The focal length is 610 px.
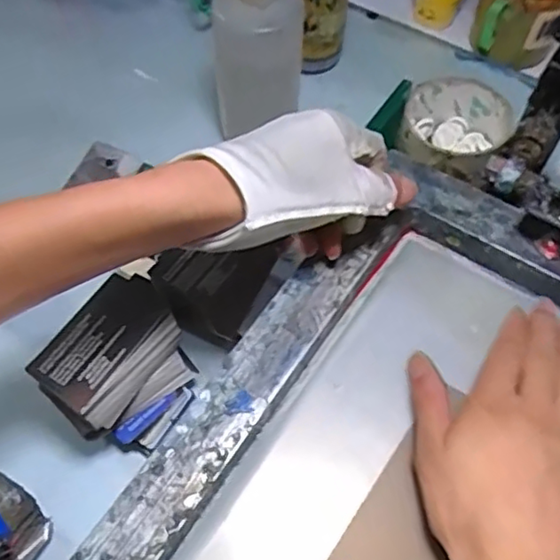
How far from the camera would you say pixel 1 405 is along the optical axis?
1.576 feet

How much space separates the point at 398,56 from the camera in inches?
28.73

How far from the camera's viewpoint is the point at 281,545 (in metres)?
0.343

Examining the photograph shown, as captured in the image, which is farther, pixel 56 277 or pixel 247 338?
pixel 247 338

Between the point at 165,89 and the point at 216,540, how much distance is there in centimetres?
61.1

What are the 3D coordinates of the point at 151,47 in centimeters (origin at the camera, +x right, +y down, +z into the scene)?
(-15.6, -27.8, 76.7)

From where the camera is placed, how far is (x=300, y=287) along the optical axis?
15.39 inches

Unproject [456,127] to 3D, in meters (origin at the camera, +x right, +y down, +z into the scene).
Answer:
(0.148, -0.126, 0.526)

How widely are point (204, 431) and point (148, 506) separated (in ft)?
0.165

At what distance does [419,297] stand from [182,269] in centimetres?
17.4

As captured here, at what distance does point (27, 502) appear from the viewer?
0.396 m

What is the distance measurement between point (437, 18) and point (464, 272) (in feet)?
1.346

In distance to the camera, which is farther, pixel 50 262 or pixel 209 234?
pixel 209 234

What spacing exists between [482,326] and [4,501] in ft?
1.104

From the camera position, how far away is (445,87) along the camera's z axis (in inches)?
19.76

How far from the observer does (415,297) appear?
41.9 centimetres

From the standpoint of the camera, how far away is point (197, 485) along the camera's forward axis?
323 millimetres

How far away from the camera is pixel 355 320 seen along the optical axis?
1.333 ft

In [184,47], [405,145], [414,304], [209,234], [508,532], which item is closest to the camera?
[508,532]

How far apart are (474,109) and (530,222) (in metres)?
0.139

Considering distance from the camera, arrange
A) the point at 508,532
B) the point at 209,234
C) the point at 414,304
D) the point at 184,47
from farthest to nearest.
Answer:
the point at 184,47 > the point at 414,304 > the point at 209,234 > the point at 508,532

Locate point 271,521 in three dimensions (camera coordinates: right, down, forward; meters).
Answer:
(-0.005, 0.143, 0.347)

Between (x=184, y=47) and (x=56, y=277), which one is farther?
(x=184, y=47)
